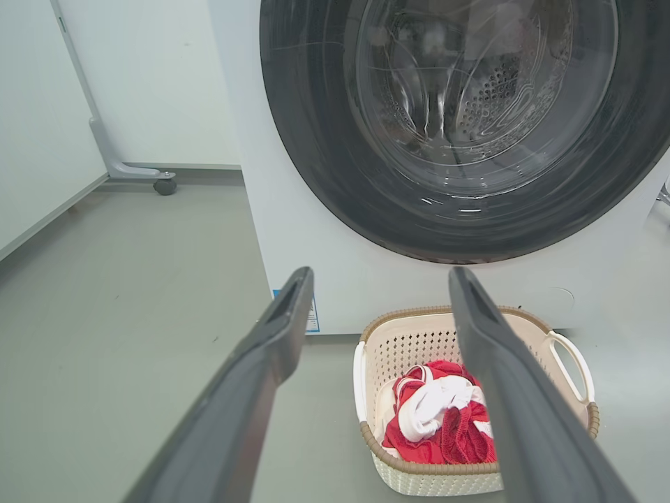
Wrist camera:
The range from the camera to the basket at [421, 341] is 547 mm.
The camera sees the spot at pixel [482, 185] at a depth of 467 mm.
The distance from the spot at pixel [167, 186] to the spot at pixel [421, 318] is 1166 mm.
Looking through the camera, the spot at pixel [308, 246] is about 552 mm away.
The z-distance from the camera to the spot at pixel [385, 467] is 381 mm.
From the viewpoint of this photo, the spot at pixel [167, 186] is 1345 mm away.
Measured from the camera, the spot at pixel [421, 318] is 525 mm away.
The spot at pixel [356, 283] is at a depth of 586 mm.
